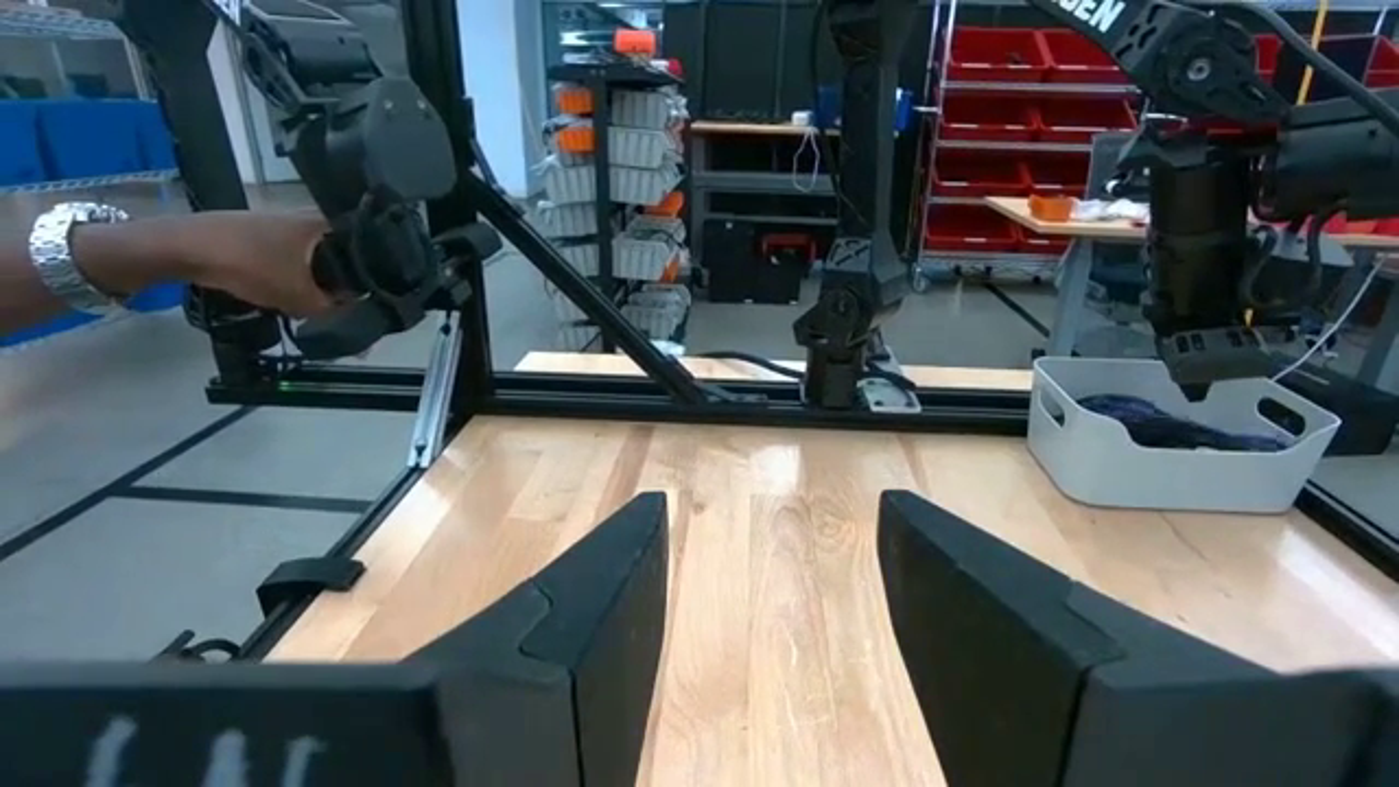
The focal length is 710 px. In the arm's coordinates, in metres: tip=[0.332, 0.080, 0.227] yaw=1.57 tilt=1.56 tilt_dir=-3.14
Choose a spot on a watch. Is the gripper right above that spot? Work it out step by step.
Watch: pixel (57, 256)
Where the gripper would land: below the image
Gap right in the image ≈ -0.351 m
Gap up in the image ≈ 0.273 m
Image right, in the arm's axes = (cos(yaw), sin(yaw)) = (cos(1.57), sin(1.57)) = (0.001, 1.000)
Image up, in the arm's axes = (-sin(yaw), cos(yaw)) = (-1.000, 0.001)
Move = gap right × image right + gap up × image up = -0.351 × (0.001, 1.000) + 0.273 × (-1.000, 0.001) = (-0.273, -0.351) m
Goal = tip + move = (0.332, 0.080) + (-0.273, -0.351) = (0.059, -0.271) m
Distance to move = √((-0.273)² + (-0.351)²) = 0.445 m
Lined up (within 0.02 m)? 0.445 ≥ 0.02, so no
